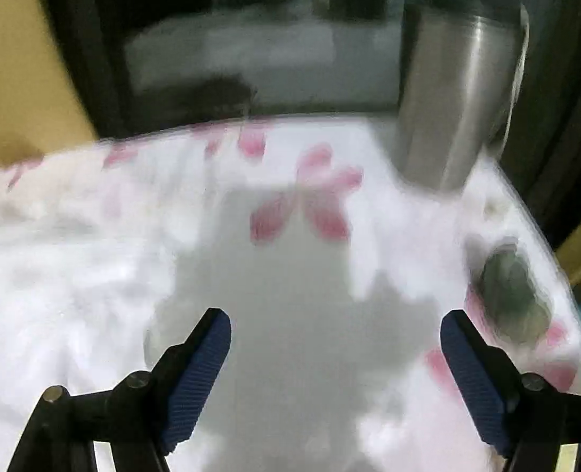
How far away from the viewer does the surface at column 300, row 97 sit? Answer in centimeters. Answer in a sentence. The surface at column 300, row 97 appears at a camera distance of 53.0 cm.
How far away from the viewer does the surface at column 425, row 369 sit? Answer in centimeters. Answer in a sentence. The surface at column 425, row 369 appears at a camera distance of 16.1 cm.
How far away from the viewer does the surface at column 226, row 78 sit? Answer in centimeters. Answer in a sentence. The surface at column 226, row 78 appears at a camera distance of 47.7 cm.
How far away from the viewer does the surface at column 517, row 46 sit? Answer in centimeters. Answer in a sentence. The surface at column 517, row 46 appears at a camera distance of 14.1 cm.
